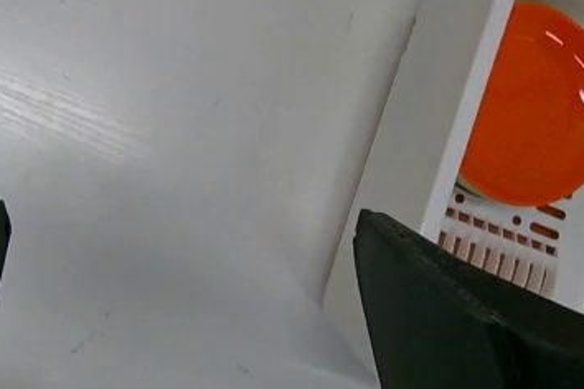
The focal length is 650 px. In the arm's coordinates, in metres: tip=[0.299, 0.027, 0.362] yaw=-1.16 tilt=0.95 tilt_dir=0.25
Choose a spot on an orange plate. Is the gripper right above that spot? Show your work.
Orange plate: at (541, 134)
Spot straight below the gripper: (93, 190)
Error right in the image: about 0.334 m
Error up in the image: about 0.045 m
Image right, in the arm's axes = (cos(yaw), sin(yaw)) = (cos(-1.16), sin(-1.16)) = (0.399, -0.917)
Image up, in the arm's axes = (-sin(yaw), cos(yaw)) = (0.917, 0.399)
Move = error right * image right + error up * image up = 0.334 * (0.399, -0.917) + 0.045 * (0.917, 0.399) = (0.175, -0.288) m
Goal = tip + move = (0.299, 0.027) + (0.175, -0.288) = (0.474, -0.261) m
Length of the move = sqrt(0.175^2 + (-0.288)^2) = 0.337 m
Lined up (within 0.02 m)? 0.337 >= 0.02, so no
